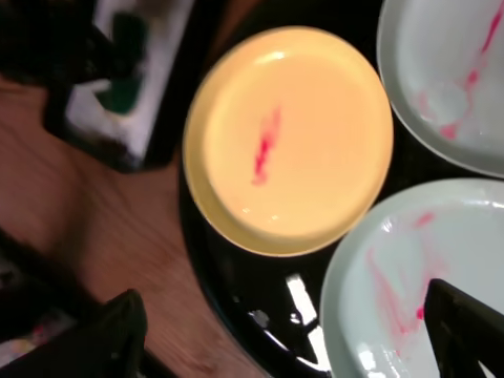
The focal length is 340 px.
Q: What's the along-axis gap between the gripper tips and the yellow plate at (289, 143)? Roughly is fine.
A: 20 centimetres ahead.
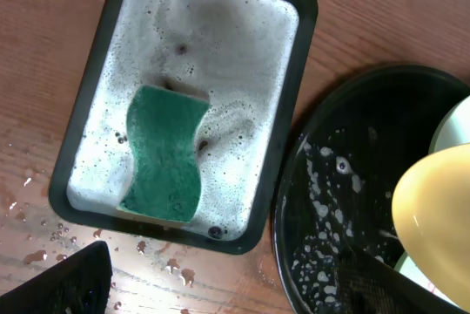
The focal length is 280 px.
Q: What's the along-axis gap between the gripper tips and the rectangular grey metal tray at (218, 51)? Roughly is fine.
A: 23 centimetres ahead.
